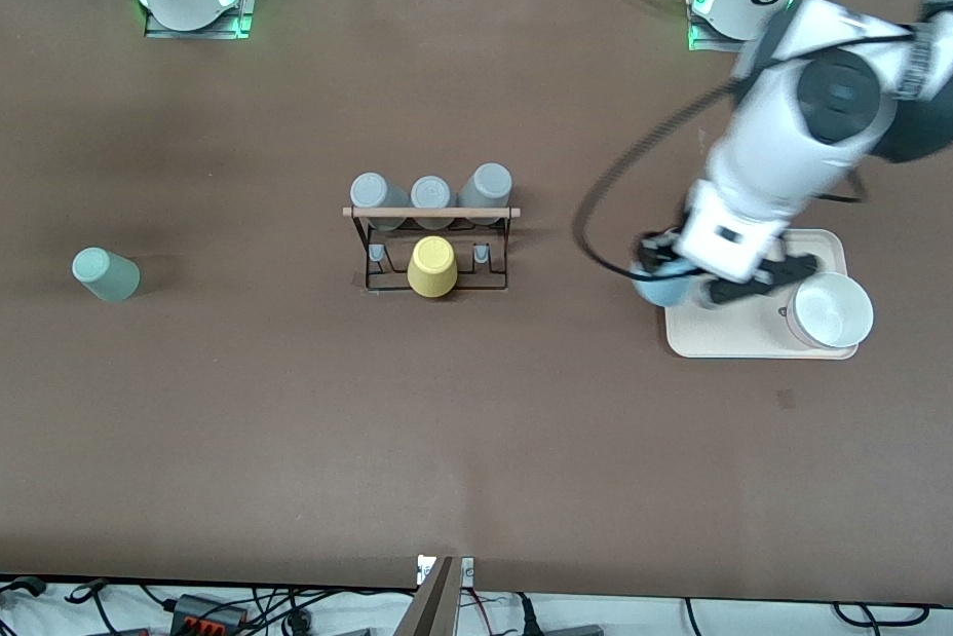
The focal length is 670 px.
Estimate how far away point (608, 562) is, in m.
0.970
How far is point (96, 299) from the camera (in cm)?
109.3
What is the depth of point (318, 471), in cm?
101.4
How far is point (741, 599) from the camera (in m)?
0.957
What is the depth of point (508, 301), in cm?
109.9
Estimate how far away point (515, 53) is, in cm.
124.3
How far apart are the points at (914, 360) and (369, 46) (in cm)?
107.3
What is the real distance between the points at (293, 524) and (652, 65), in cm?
99.7
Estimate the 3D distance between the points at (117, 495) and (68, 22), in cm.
88.9
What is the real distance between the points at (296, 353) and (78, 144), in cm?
56.5
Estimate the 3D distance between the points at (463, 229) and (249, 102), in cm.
46.5
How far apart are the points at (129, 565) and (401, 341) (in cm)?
50.5
